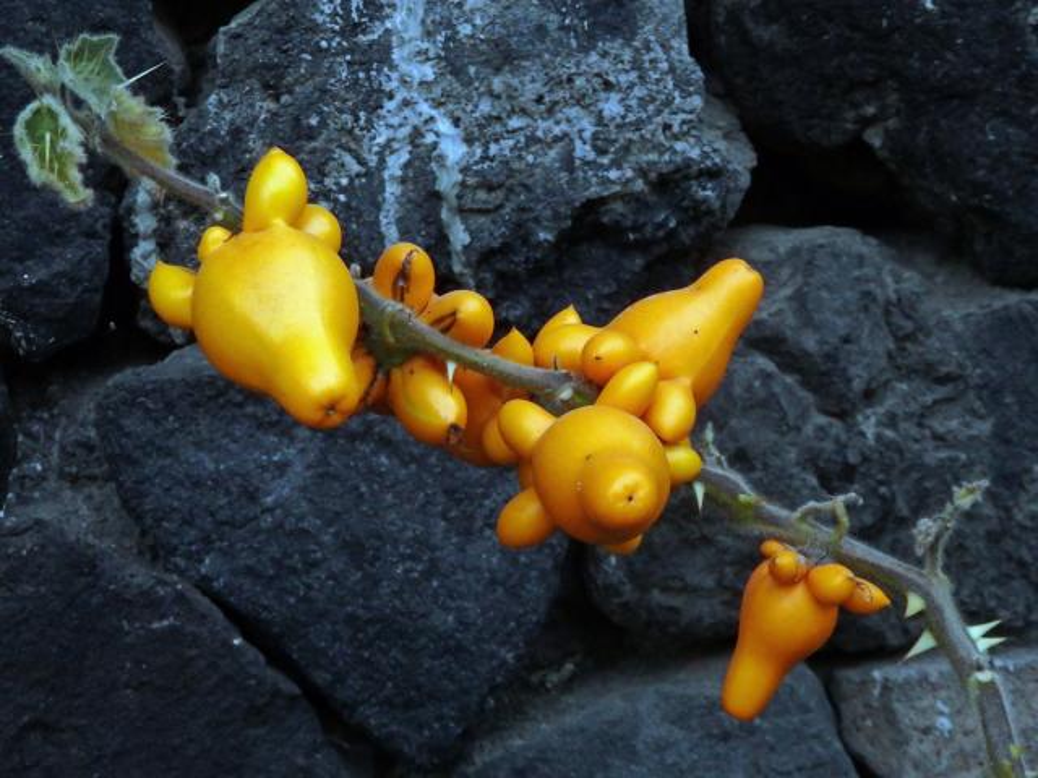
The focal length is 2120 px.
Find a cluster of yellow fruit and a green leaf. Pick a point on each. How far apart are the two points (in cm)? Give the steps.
Cluster of yellow fruit: at (487, 422), depth ≈ 61.8 cm
Green leaf: at (52, 149), depth ≈ 60.4 cm
Gap across the image ≈ 14.6 cm
Depth gap = 61.8 - 60.4 = 1.4 cm
Distance = √(gap across the image² + depth gap²) = √(14.6² + 1.4²) = 14.7 cm
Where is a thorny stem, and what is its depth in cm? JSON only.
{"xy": [372, 303], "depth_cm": 59.4}
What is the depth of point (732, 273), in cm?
63.6
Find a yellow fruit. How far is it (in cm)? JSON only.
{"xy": [273, 302], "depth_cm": 55.3}
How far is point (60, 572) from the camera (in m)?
0.92
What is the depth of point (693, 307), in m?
0.62
